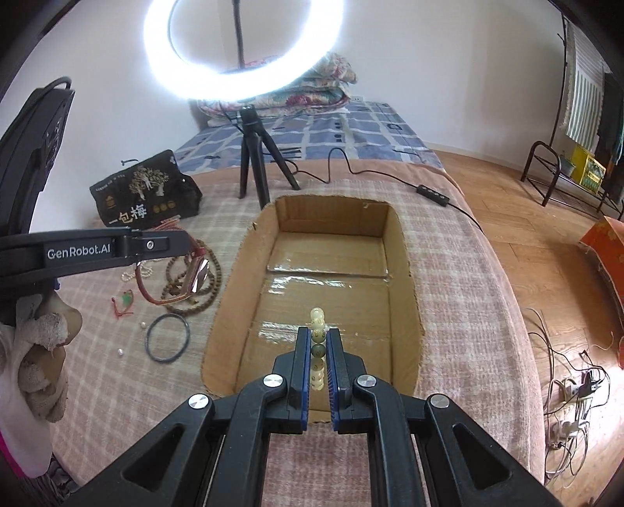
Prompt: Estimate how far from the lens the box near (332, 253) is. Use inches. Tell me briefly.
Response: The camera is separated from the box near (332, 253) by 12.8 inches.

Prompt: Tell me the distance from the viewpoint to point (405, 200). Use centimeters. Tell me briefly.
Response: In this image, the depth of point (405, 200) is roughly 41.7 centimeters.

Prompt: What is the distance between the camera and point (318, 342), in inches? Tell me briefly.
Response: Relative to the camera, point (318, 342) sits at a depth of 4.8 inches.

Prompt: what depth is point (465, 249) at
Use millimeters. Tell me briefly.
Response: From where the picture was taken, point (465, 249) is about 323 millimeters away.

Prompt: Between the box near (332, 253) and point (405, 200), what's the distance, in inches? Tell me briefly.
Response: The vector from the box near (332, 253) to point (405, 200) has a length of 8.1 inches.

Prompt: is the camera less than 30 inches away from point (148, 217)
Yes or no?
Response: Yes.

